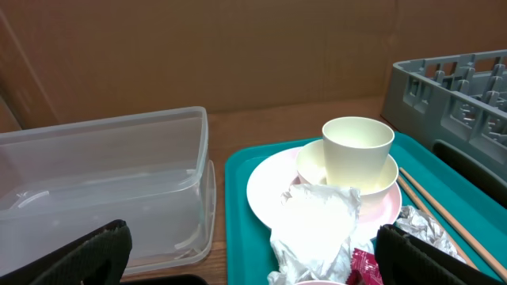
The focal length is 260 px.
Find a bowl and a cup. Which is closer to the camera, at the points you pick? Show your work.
Bowl: at (310, 165), depth ≈ 36.1 cm
Cup: at (358, 137), depth ≈ 31.5 cm
Comparison: 31.5 < 36.1
Closer to the camera: cup
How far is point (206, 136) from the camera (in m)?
0.294
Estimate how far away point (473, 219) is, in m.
0.283
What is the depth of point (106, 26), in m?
0.506
